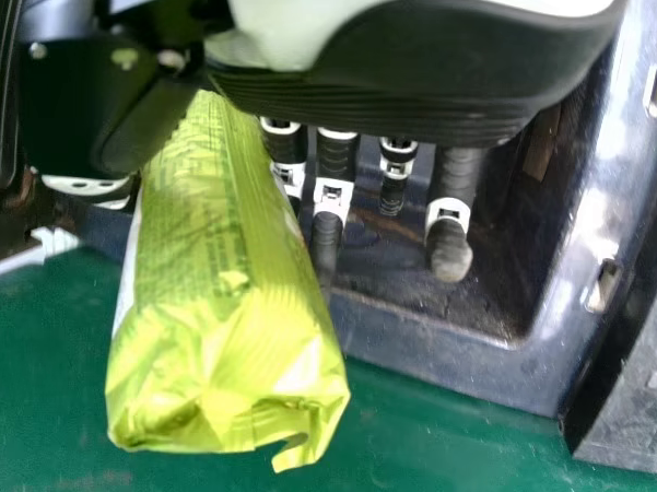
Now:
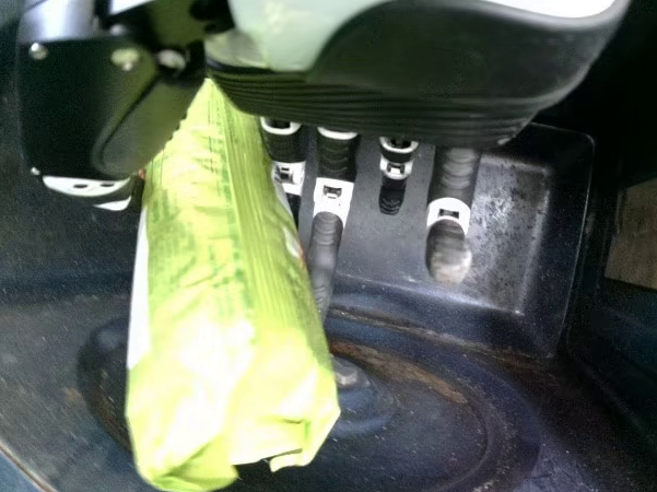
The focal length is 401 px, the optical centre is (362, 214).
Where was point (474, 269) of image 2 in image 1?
hidden
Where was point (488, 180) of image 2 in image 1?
hidden
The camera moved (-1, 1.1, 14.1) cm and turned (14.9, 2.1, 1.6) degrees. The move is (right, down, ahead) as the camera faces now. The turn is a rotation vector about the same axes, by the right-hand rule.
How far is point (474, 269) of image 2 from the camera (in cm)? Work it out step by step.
Same point in image 1: hidden, so can't triangulate
Estimated depth ~ 31.8 cm
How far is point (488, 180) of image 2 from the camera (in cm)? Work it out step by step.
Same point in image 1: hidden, so can't triangulate
Estimated depth ~ 32.2 cm
